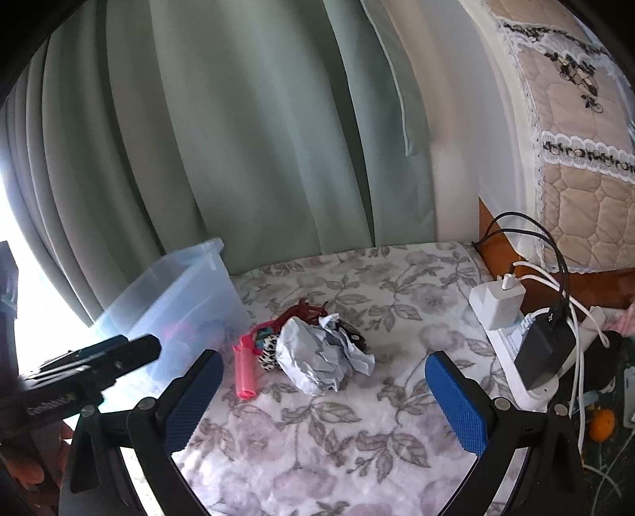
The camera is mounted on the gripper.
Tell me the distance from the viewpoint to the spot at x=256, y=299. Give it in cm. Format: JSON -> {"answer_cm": 49.0}
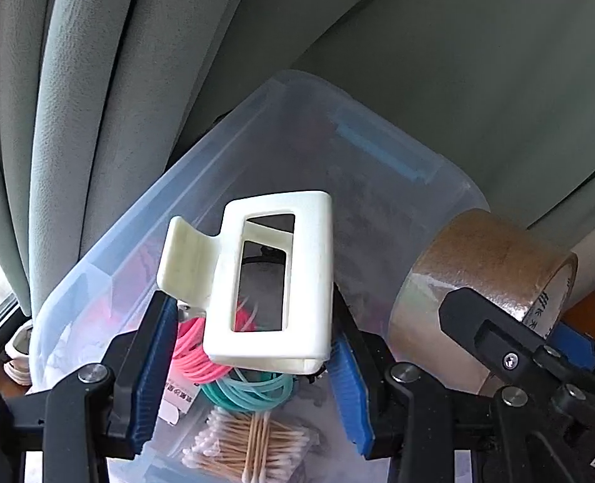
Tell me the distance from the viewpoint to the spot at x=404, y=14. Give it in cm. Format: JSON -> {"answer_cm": 34.3}
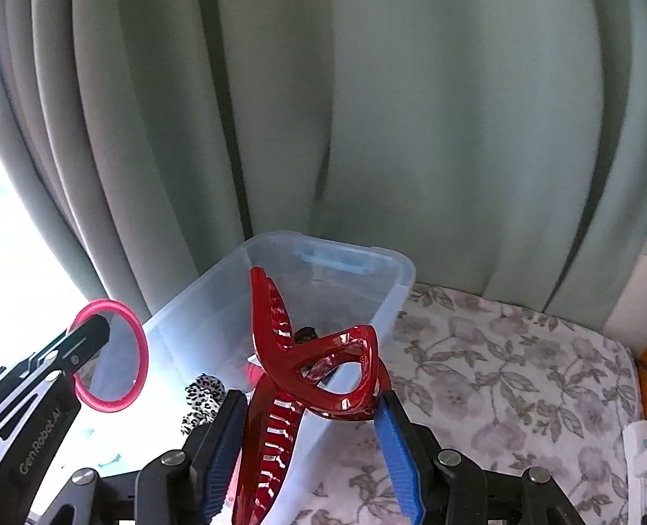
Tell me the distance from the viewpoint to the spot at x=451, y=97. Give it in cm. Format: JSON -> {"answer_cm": 31.8}
